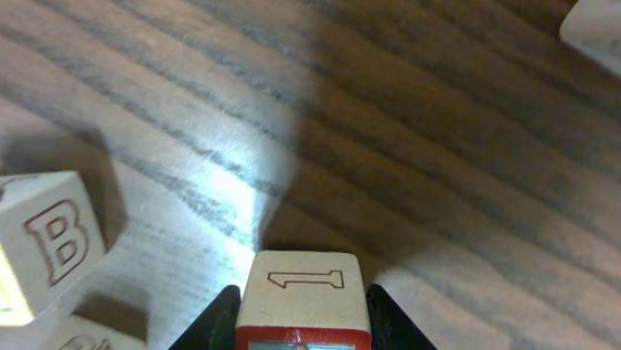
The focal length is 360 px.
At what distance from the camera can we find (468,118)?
87 millimetres

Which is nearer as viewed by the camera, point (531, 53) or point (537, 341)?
point (531, 53)

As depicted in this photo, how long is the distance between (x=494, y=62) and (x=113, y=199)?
10.8 centimetres

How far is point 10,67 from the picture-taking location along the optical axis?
0.093 metres

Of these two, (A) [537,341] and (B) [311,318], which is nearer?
(B) [311,318]

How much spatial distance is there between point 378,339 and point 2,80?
0.383 ft

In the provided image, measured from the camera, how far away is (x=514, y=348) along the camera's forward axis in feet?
0.358

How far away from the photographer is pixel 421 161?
92 mm

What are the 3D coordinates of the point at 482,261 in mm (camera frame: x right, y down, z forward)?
(47, 24, 100)

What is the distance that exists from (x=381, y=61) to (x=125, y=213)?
85 mm

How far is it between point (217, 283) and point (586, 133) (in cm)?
10.6

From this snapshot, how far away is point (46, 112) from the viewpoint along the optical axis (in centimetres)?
9.7

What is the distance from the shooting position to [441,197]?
0.095 meters

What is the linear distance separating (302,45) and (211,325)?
0.065 metres

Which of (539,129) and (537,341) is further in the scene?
(537,341)

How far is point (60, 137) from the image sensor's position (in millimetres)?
99

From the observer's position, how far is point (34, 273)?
0.085m

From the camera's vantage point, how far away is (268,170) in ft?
0.317

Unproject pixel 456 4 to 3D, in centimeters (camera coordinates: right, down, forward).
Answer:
(3.2, -3.7, 7.9)

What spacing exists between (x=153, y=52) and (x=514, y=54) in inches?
3.35

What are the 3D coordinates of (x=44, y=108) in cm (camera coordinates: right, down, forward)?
(-7.4, -1.8, 9.6)
